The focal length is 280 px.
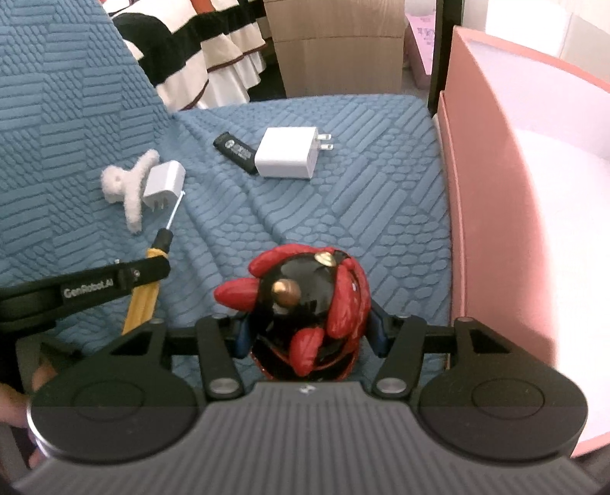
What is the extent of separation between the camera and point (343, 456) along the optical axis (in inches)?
1.53

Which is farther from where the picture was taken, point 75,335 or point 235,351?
point 75,335

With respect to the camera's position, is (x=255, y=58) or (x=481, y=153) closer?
(x=481, y=153)

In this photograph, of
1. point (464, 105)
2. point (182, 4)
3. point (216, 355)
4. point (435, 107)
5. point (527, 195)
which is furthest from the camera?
point (182, 4)

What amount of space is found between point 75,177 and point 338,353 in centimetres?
33.4

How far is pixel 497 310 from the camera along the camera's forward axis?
4.55 inches

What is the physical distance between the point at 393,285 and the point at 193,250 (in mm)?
181

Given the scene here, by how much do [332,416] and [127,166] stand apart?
37.9 centimetres

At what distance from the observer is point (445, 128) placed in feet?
0.83

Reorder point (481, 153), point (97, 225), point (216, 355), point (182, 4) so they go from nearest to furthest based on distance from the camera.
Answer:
point (216, 355), point (481, 153), point (97, 225), point (182, 4)

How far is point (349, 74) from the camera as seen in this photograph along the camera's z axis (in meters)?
0.81

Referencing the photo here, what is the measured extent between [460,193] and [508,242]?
101mm

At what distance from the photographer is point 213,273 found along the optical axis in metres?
0.24

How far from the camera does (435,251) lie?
21.4 cm

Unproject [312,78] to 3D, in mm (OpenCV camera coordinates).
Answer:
(24, -565, 839)

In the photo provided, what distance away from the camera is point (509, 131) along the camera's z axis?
0.368 feet

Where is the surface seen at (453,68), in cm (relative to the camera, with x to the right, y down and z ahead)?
(15.0, -17.9, 21.7)

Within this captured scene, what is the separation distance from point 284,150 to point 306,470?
25.7 cm

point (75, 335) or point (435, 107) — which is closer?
point (75, 335)

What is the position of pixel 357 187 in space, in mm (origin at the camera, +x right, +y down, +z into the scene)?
(48, -55, 255)

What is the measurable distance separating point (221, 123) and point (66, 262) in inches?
10.30

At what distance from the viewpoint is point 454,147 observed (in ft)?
0.74

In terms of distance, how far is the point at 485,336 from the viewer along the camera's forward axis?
0.07 metres
